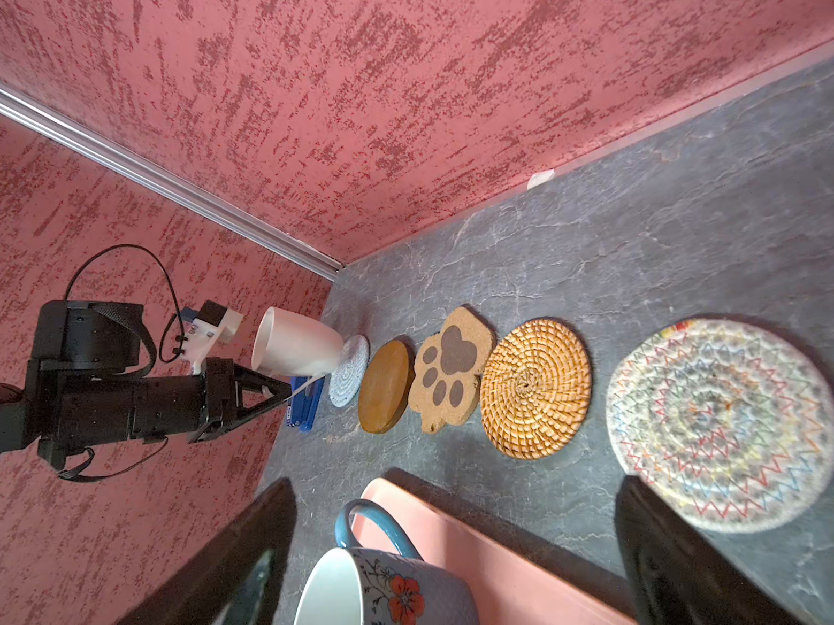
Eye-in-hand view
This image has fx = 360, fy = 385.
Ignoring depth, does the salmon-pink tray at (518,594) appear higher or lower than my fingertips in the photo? Lower
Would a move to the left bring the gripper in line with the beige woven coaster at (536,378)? No
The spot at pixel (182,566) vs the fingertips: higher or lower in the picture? Lower
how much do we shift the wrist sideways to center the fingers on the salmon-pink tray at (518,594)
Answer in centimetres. Right by 4.7 cm
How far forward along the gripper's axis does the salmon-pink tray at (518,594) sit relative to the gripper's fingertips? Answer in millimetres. Around 66 mm
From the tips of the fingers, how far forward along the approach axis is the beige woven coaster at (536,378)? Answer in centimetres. Around 16.9 cm
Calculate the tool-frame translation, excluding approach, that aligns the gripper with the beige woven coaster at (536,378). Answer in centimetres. Right by 7.3 cm; down by 10.0 cm
